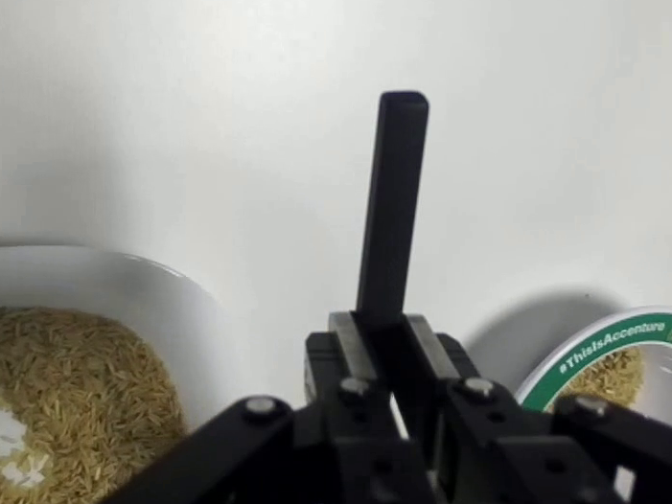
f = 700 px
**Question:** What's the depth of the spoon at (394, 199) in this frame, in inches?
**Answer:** 6.4

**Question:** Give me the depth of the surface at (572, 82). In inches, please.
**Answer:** 14.4

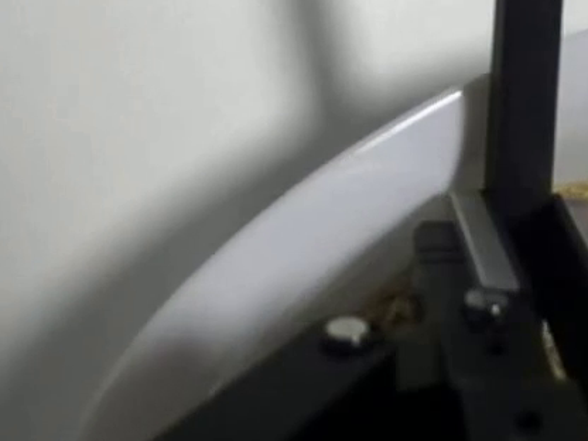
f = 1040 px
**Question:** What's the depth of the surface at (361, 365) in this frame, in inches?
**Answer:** 4.5

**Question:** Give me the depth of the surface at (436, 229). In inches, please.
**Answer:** 6.2

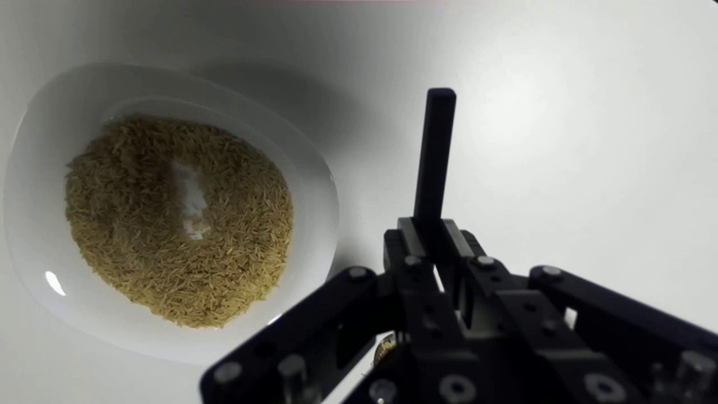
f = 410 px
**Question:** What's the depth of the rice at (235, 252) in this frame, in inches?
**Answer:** 12.2

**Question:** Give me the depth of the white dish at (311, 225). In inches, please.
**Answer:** 11.9

